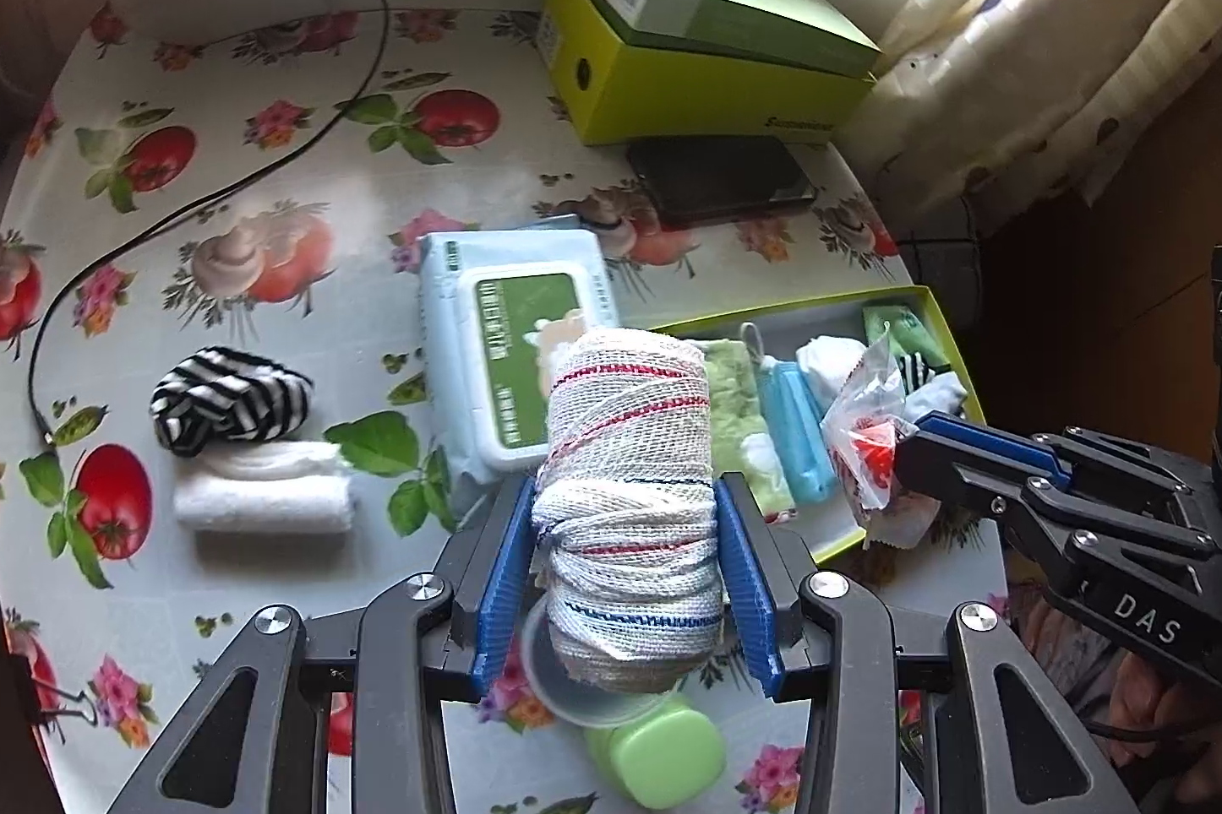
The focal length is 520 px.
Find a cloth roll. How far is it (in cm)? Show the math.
Position in the image: (631, 507)
Edge pixels: (531, 518), (715, 504)
Span in the image = √((715 − 531)² + (518 − 504)²) = 185 px
Physical span ≈ 3.8 cm
Distance = focal length × physical span ÷ span in the image = 520 × 3.8 ÷ 185 = 10.7 cm
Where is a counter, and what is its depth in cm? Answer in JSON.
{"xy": [284, 312], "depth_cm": 25.4}
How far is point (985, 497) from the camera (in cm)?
11.5
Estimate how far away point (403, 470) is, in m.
0.247
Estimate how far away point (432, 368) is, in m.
0.234
